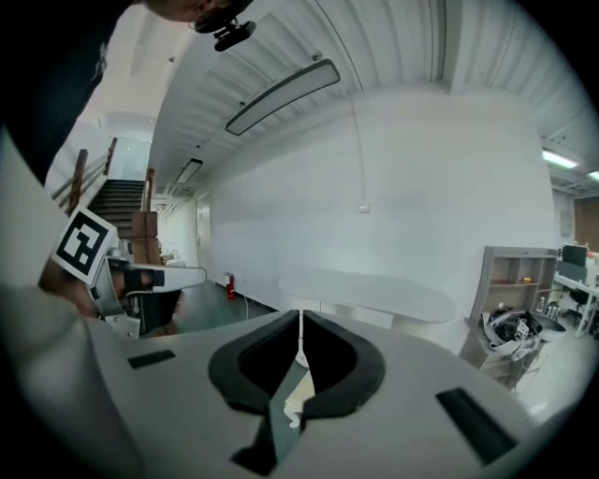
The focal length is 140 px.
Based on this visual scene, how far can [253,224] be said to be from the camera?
1882mm

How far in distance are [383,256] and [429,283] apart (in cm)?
42.6

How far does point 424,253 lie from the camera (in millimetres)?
858

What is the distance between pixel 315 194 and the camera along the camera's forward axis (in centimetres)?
134.2

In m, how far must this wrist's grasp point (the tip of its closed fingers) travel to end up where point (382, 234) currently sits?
1.14

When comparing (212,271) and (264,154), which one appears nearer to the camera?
(264,154)

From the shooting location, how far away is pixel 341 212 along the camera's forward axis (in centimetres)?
121.6

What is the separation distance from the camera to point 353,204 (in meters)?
1.15

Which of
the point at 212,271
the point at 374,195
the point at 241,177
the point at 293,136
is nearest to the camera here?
the point at 374,195

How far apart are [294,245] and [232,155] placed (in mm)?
2045

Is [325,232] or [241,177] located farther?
[241,177]

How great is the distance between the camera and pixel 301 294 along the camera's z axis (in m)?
0.83

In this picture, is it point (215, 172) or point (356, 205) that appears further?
point (215, 172)

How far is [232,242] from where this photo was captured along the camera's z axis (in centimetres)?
220.6

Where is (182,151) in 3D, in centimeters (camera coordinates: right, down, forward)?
(-199.6, -146.5, 174.2)

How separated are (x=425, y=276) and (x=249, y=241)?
6.608ft

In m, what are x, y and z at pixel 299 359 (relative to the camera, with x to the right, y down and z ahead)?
(-0.004, 0.978, 0.926)

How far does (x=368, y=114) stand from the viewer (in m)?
0.99

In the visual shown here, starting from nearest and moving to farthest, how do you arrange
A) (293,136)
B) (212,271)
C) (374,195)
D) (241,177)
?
1. (374,195)
2. (293,136)
3. (241,177)
4. (212,271)

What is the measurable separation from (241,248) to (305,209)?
1.23m

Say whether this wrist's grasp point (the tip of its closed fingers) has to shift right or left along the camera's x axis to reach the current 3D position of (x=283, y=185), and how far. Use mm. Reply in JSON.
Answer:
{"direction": "left", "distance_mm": 192}

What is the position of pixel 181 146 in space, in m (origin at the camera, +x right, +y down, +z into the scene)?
(-1.902, -1.459, 1.614)

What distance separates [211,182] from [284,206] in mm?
2215

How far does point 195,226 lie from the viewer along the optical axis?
10.915 feet

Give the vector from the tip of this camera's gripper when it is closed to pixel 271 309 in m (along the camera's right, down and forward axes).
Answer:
(-0.379, 0.913, 1.667)

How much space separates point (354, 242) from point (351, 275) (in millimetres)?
278

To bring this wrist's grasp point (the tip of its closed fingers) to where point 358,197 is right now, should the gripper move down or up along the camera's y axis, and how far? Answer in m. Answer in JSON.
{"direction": "up", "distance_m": 0.391}
